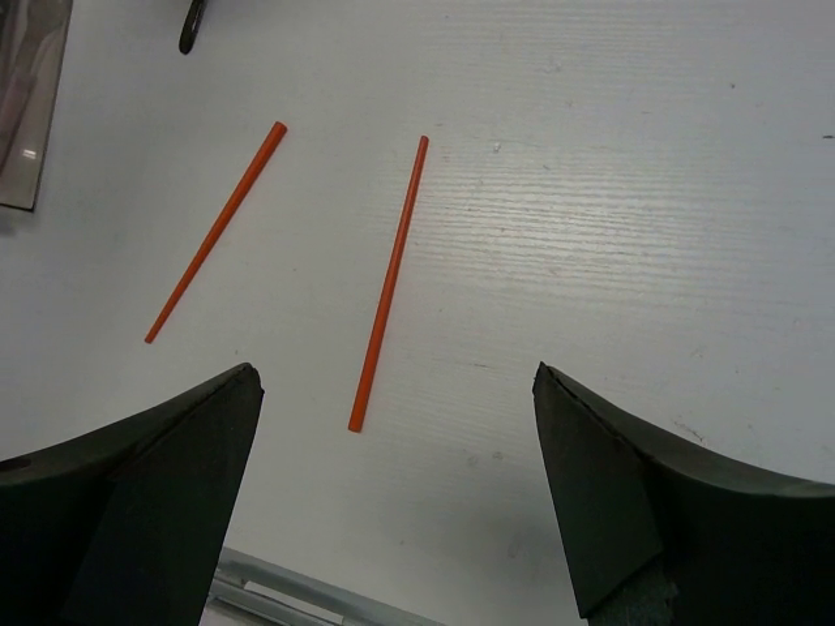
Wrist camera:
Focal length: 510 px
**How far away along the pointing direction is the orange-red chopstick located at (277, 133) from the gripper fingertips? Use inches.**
Close to 9.2 in.

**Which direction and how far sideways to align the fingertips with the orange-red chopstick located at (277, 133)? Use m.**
That's 0.091 m left.

